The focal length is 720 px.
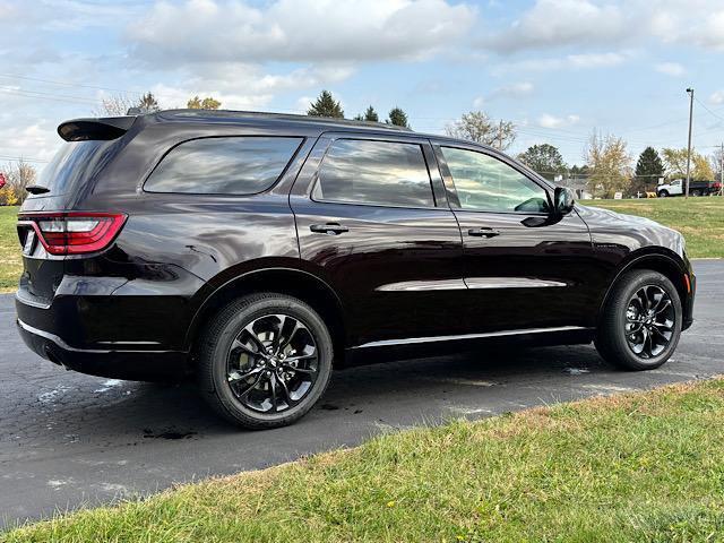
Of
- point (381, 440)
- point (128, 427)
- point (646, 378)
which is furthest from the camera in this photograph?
point (646, 378)

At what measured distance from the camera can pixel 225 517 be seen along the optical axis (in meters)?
2.80

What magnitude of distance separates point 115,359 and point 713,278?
470 inches

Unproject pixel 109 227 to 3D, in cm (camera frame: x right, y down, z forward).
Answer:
(-131, -23, 374)

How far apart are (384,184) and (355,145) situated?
0.31 meters

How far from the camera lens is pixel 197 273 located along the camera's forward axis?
3.86 meters

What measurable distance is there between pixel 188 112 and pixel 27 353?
3335 millimetres

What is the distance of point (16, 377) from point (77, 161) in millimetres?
2292

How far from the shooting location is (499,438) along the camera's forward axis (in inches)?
146

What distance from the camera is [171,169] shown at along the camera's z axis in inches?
159

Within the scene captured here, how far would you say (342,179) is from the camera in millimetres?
4496

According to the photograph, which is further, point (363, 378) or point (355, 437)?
point (363, 378)

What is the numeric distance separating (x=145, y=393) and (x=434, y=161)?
103 inches

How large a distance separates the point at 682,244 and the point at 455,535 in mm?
4007

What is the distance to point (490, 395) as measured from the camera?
4.98 metres

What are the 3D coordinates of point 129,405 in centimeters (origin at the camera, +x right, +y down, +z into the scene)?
(-155, 89, 482)

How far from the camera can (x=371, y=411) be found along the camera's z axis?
4.63 m

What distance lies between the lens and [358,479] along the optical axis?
316 centimetres

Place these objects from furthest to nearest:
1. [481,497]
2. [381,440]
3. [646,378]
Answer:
[646,378] > [381,440] > [481,497]

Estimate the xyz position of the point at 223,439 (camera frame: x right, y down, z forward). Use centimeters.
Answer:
(-78, 95, 407)

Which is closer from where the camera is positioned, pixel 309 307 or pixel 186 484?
pixel 186 484

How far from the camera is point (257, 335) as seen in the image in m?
4.09

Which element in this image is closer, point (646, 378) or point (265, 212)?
point (265, 212)
